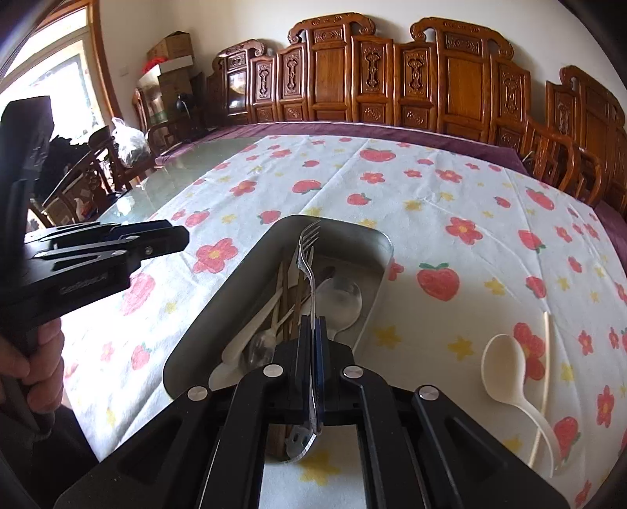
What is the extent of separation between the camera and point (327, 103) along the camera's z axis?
1113mm

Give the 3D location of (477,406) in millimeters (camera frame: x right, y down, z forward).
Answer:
(136, 118, 138)

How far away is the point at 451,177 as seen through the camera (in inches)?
14.98

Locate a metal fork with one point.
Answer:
(309, 250)

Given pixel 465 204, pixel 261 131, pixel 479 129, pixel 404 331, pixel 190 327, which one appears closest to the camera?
pixel 190 327

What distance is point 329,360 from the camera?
8.6 cm

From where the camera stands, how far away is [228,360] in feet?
0.612

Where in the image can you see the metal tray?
[219, 297]

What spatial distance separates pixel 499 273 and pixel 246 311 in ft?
0.950

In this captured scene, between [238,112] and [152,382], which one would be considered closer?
[152,382]

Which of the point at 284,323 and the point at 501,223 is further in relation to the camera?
the point at 501,223

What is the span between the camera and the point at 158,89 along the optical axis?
3.796ft

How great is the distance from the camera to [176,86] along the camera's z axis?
4.096 feet

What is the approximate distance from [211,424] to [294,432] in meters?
0.119

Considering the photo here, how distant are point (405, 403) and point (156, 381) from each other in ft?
0.775

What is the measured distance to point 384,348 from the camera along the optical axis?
19.4 centimetres

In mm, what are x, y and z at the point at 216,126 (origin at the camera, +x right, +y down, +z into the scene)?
(-747, -1074, 1551)

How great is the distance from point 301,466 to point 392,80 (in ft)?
4.421

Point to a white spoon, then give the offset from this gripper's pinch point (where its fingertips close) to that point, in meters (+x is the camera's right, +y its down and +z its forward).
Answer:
[506,364], offset (0.162, 0.048, 0.011)

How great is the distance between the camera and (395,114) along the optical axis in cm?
97.5
